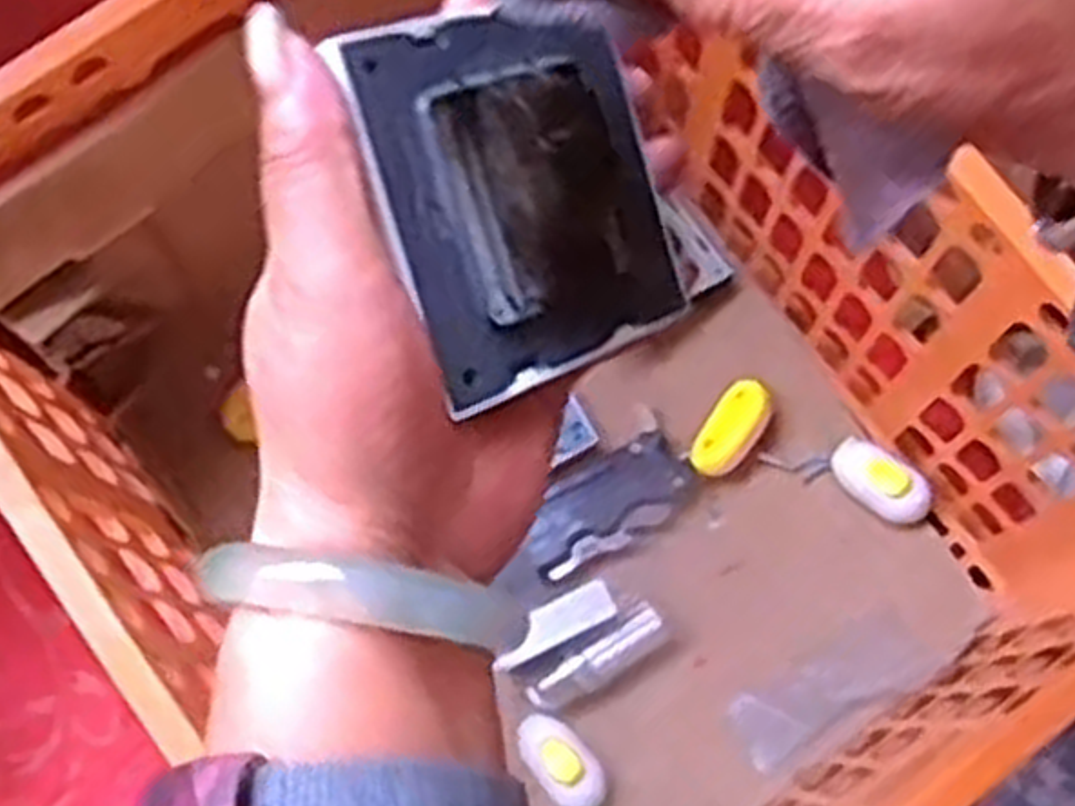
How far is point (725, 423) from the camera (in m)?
0.81
